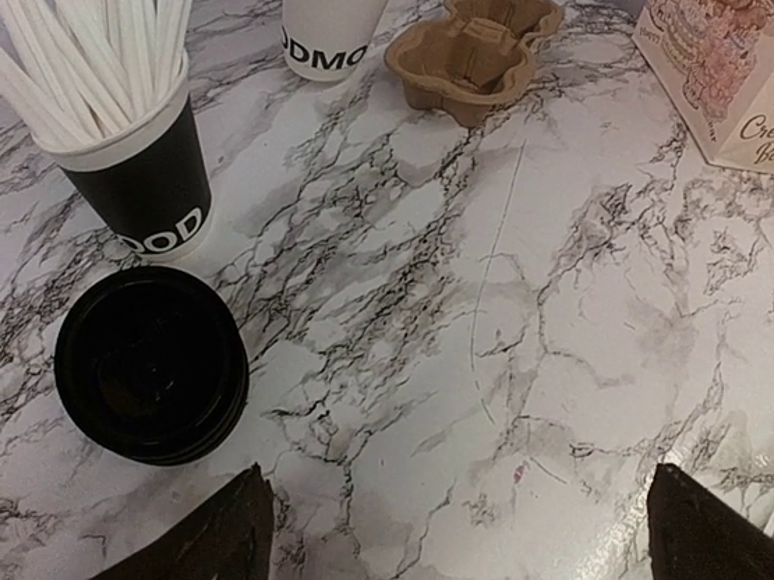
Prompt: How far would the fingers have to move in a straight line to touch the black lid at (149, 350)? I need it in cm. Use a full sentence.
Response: Measured from the fingertips, the black lid at (149, 350) is 17.2 centimeters away.

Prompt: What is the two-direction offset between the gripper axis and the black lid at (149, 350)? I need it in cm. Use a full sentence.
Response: It's 14.4 centimeters to the left and 3.1 centimeters down in the gripper's frame.

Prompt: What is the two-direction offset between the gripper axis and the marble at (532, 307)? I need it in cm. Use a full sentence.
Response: The gripper should go 4.3 centimeters to the right and 5.2 centimeters down.

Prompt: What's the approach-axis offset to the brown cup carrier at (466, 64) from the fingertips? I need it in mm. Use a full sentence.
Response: Depth-wise, along the approach, the brown cup carrier at (466, 64) lies in front of the fingers by 338 millimeters.

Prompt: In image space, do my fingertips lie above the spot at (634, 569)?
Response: Yes.

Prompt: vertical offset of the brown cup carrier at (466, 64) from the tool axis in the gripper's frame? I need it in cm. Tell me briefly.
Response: Move the gripper 7.6 centimeters up.

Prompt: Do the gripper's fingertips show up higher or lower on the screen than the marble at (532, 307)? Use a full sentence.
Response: The gripper's fingertips are lower in the photo.

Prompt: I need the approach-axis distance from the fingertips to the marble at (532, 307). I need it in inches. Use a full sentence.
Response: In the gripper's forward direction, the gap from the tips to the marble at (532, 307) measures 6.6 inches.

